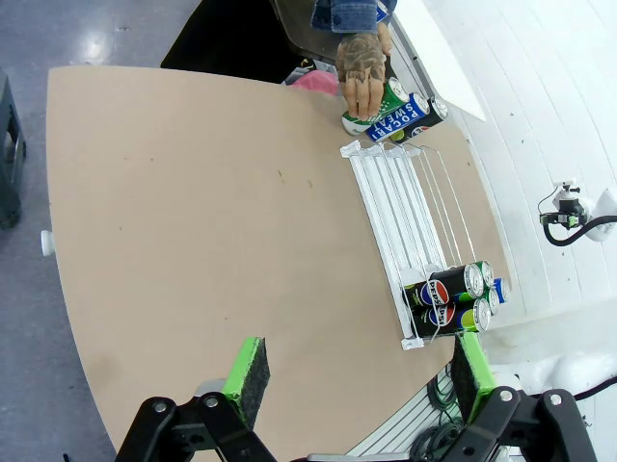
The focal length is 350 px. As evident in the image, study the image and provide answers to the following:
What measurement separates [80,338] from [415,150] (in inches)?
28.85

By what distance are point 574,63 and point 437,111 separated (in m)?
1.532

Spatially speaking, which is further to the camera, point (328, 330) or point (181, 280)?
point (328, 330)

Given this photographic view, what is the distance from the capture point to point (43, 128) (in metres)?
1.016

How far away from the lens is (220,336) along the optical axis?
38.2 centimetres

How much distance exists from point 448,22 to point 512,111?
700 mm

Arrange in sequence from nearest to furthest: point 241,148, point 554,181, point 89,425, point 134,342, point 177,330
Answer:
point 134,342
point 177,330
point 241,148
point 89,425
point 554,181

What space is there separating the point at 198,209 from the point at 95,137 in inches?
6.06

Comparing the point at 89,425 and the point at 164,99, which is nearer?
the point at 164,99

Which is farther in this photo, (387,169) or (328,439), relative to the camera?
(387,169)

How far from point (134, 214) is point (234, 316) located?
0.545ft

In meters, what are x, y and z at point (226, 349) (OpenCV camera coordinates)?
(-0.094, 0.133, 0.380)

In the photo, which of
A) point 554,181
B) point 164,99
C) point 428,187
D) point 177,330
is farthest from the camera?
point 554,181

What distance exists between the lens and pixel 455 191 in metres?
0.903

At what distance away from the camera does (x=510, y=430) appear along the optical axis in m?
0.081

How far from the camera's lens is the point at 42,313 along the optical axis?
88.6cm

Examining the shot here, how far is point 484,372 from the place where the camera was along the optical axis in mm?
98

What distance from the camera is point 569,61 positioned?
1346 millimetres

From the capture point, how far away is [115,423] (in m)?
0.276

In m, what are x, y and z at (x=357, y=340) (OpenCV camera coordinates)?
(0.076, 0.163, 0.517)

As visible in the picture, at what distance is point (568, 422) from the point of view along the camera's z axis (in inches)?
2.63

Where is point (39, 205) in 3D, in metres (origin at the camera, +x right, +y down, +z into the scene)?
(-0.938, -0.102, 0.960)

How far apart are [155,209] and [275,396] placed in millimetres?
268
